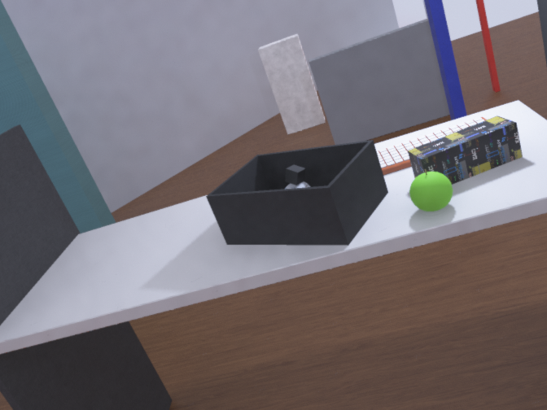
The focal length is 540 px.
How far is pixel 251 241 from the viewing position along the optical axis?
1111 millimetres

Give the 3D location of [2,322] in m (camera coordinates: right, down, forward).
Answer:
(-0.610, 0.265, 1.196)

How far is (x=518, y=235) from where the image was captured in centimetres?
201.9

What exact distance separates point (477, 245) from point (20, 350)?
1.604 meters

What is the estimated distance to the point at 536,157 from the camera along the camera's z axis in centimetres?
103.2

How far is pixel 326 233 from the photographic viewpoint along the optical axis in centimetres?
99.0

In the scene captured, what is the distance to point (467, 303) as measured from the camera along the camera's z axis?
1780mm

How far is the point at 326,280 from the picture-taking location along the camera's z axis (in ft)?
7.198

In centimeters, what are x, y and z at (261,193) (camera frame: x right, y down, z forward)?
(-2.2, -2.3, 102.3)

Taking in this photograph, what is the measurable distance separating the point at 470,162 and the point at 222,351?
1286mm

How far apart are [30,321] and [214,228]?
448 mm

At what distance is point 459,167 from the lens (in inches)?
40.90

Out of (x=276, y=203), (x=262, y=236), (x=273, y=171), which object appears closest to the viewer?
(x=276, y=203)

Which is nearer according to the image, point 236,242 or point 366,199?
point 366,199

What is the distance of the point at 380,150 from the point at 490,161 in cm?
30.6

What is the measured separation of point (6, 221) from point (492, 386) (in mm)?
1329

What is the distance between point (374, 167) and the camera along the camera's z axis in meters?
1.068

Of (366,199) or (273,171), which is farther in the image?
(273,171)

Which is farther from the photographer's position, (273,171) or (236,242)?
(273,171)

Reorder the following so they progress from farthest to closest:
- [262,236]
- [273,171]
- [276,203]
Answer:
[273,171]
[262,236]
[276,203]

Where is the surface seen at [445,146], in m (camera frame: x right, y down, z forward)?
(0.331, -0.112, 1.034)

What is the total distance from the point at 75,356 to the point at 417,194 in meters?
0.995

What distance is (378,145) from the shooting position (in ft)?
4.541
